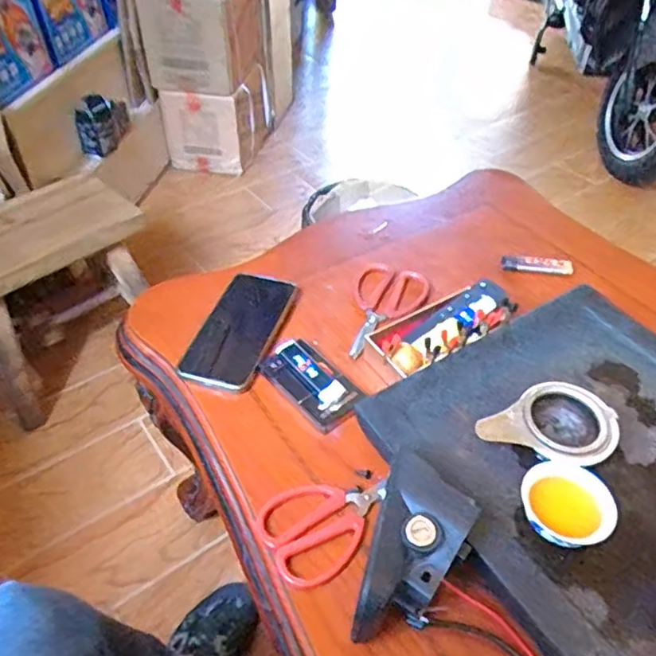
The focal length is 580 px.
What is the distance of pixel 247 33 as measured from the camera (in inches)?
59.95

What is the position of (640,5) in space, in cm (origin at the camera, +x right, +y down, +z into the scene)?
(78.6, -81.2, 147.1)

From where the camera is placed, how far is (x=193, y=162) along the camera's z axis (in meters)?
1.705

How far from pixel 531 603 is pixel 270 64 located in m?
1.710

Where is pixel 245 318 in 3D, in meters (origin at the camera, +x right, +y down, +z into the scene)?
(-0.097, -0.011, 0.690)

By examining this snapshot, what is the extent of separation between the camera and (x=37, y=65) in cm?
117.9

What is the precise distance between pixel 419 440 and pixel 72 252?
745mm

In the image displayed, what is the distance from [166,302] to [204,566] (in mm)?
499

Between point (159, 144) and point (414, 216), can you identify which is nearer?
point (414, 216)

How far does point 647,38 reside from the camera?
1.472m

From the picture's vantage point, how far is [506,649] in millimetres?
414

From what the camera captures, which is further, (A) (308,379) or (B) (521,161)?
(B) (521,161)

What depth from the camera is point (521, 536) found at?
434mm

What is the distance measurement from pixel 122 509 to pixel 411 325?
69.7 centimetres

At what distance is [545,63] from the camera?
219.5cm

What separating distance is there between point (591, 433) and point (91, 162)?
1.252 m

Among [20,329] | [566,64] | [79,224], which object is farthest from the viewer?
[566,64]

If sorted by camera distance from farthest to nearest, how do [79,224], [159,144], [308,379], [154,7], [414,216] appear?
[159,144] → [154,7] → [79,224] → [414,216] → [308,379]

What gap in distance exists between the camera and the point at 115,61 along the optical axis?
135.4cm

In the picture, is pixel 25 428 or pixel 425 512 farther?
pixel 25 428

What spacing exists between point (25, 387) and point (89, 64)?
2.262 feet

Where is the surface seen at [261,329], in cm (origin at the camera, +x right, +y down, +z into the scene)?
(-7.9, 0.2, 69.4)

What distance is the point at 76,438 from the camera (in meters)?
1.122
